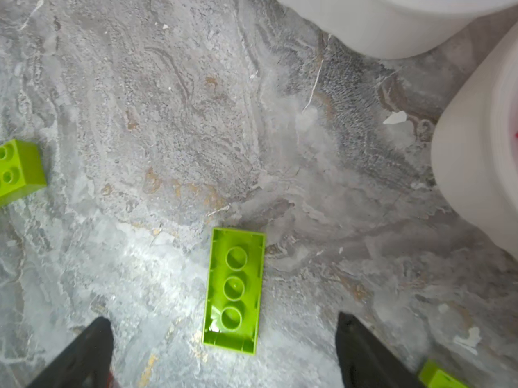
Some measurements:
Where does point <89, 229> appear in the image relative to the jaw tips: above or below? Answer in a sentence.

Point <89, 229> appears above the jaw tips in the image.

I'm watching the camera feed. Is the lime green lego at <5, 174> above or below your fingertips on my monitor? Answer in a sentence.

In the image, the lime green lego at <5, 174> is above the fingertips.

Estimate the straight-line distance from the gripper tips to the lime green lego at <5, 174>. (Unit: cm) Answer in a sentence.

The distance separating the lime green lego at <5, 174> from the fingertips is 18.1 centimetres.

